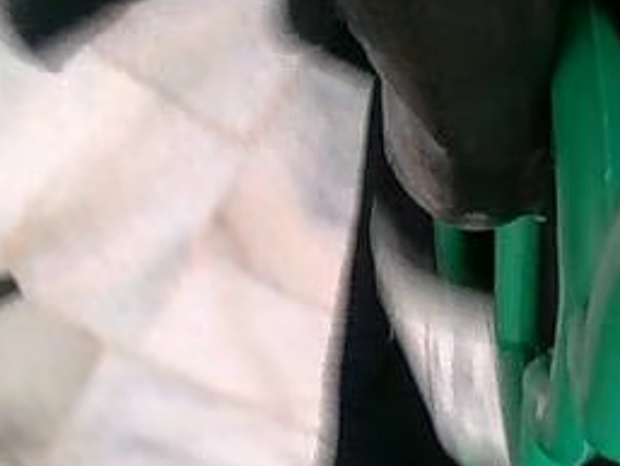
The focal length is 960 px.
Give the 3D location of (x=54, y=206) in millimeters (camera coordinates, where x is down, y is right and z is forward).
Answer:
(-23, -234, 956)

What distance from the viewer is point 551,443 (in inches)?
3.34

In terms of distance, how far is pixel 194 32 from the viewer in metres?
0.858

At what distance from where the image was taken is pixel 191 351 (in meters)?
0.990

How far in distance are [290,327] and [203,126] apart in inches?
8.25

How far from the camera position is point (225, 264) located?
0.942m

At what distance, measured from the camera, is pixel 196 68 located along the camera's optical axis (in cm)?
87.1

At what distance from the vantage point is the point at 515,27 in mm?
64

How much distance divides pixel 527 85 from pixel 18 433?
108.3cm

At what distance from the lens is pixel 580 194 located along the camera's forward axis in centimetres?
6.1

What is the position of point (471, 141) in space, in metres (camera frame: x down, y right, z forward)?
(-0.007, 0.012, 0.073)

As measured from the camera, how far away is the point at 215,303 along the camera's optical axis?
96.2 centimetres

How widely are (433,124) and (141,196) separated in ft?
2.871

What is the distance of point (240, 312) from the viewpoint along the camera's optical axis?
96.0 centimetres

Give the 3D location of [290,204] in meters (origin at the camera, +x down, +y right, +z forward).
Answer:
(-0.026, -0.015, 0.903)

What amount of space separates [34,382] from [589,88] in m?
1.041
